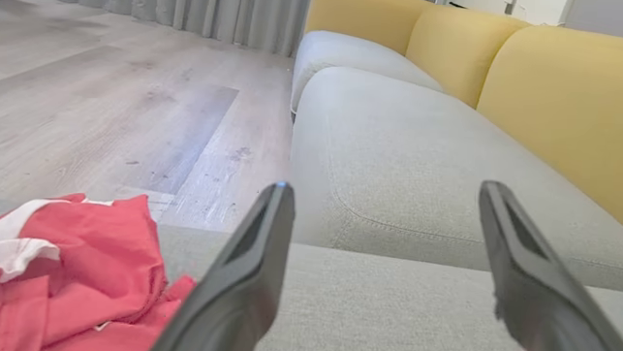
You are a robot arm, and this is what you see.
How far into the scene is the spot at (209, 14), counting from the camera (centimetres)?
about 349.5cm

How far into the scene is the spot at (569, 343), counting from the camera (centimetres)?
about 6.3cm

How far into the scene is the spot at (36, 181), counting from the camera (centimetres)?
about 115.7cm

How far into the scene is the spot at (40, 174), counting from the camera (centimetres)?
about 119.4cm

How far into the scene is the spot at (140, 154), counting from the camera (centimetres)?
about 141.9cm

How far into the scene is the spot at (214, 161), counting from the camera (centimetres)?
about 149.6cm

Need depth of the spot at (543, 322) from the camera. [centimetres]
about 7.0cm

